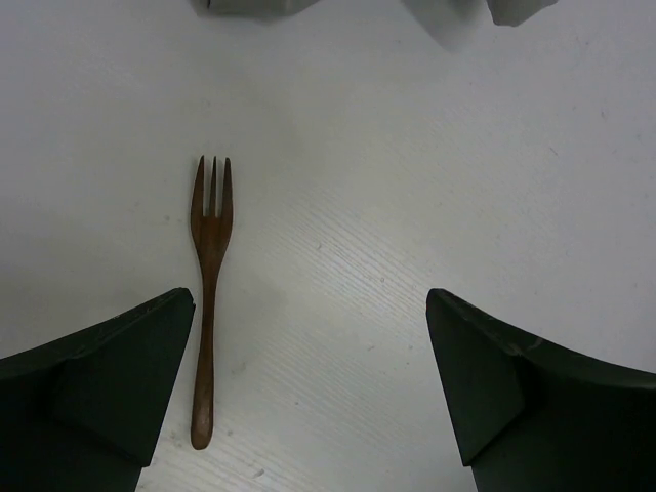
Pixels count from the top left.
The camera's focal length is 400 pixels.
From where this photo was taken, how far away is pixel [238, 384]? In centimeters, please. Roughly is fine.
23 cm
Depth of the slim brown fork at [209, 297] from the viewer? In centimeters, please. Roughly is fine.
23 cm
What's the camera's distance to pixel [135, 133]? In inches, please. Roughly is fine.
9 in
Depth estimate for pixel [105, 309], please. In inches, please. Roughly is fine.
8 in
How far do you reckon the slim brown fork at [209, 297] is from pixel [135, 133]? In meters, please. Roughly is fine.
0.10 m
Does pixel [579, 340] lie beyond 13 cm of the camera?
yes
